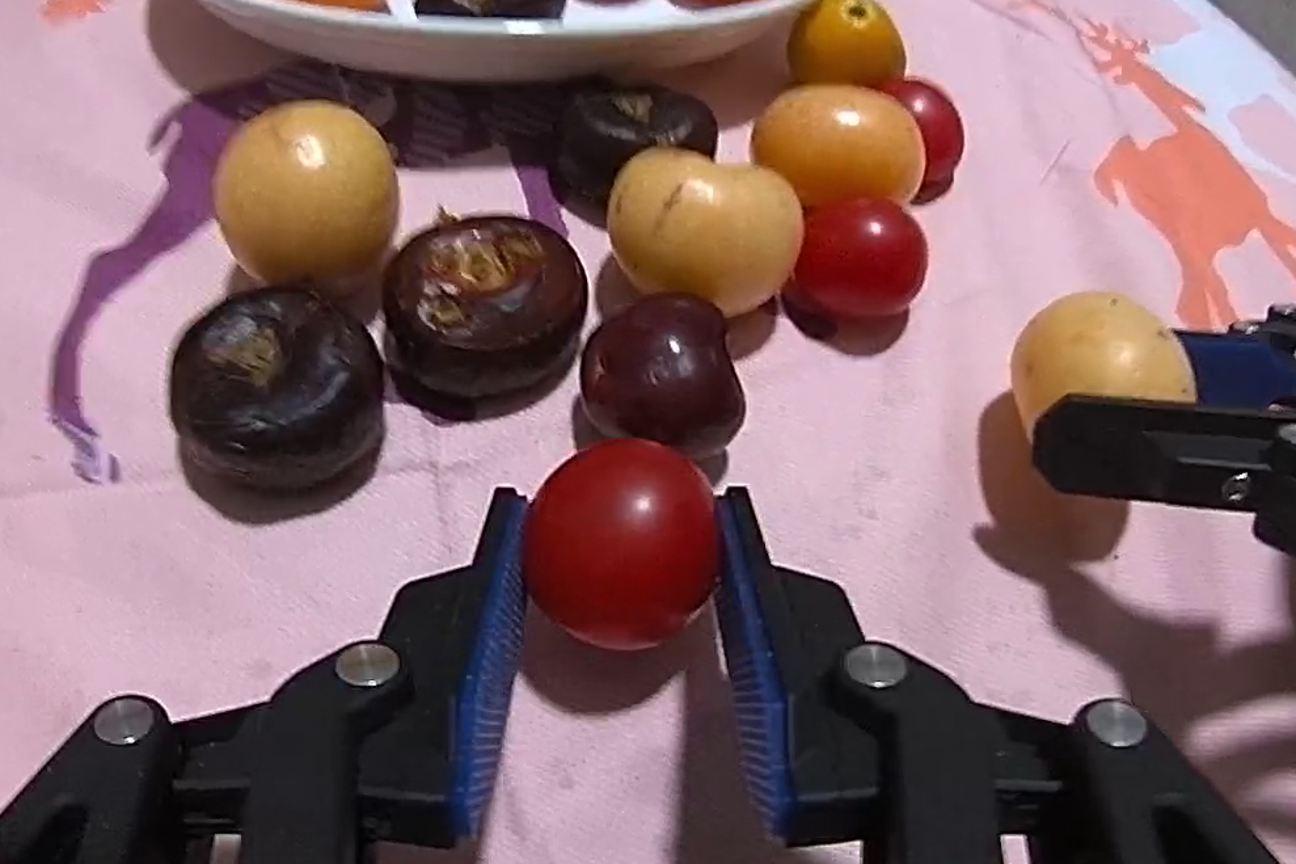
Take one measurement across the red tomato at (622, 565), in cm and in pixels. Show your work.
True size ≈ 3.1 cm
Edge pixels: (622, 438), (622, 652)
Size in pixels = 652 - 438 = 214 px
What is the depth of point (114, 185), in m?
0.186
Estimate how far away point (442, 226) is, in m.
0.161
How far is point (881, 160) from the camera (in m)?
0.178
